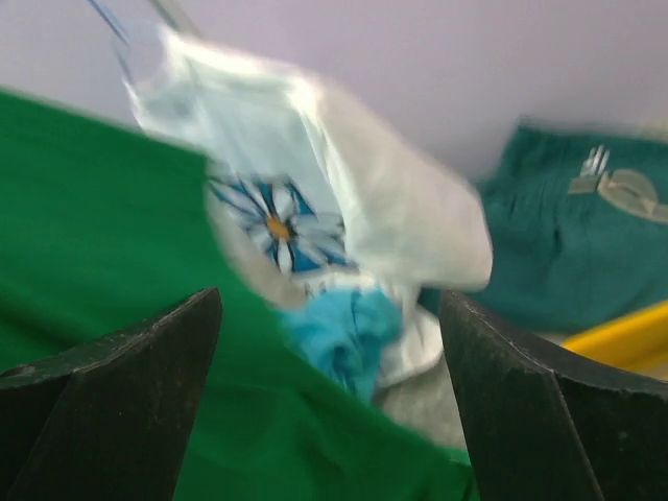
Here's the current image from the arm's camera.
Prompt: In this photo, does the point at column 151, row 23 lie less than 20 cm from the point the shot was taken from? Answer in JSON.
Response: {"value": false}

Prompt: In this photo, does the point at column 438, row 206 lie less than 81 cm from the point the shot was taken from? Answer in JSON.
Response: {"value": true}

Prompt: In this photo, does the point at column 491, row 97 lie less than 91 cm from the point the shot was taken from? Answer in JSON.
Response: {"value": true}

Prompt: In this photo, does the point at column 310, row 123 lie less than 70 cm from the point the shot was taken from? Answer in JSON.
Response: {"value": true}

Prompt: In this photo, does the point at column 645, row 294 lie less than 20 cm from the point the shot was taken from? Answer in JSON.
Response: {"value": false}

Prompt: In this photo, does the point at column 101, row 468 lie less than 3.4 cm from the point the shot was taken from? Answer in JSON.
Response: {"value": false}

